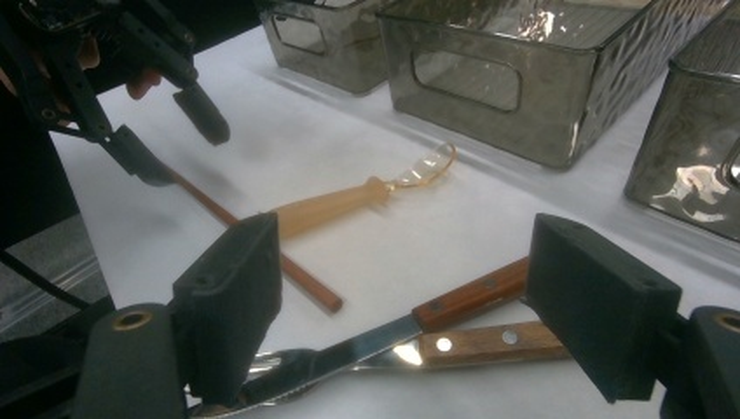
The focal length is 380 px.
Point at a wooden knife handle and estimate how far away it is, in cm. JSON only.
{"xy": [496, 288], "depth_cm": 16.9}
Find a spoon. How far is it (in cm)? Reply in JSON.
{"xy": [316, 210], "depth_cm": 23.4}
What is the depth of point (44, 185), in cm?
104.3
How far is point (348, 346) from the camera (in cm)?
16.3
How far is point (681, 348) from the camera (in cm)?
6.0
